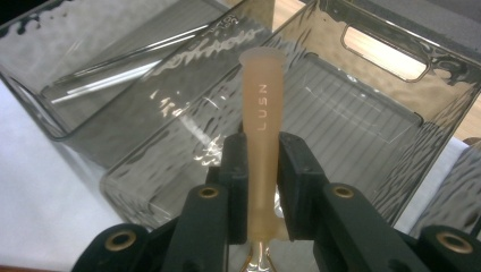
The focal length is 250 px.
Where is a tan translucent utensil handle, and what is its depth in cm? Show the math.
Position in the image: (262, 59)
Edge pixels: (262, 48), (262, 240)
Apparent size = 240 − 48 = 192 px
Actual size ≈ 6.9 cm
Depth = focal length × actual size / apparent size = 250 × 6.9 / 192 = 9.0 cm
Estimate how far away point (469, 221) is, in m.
0.15
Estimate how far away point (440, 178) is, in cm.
22.9
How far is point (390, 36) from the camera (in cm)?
22.3
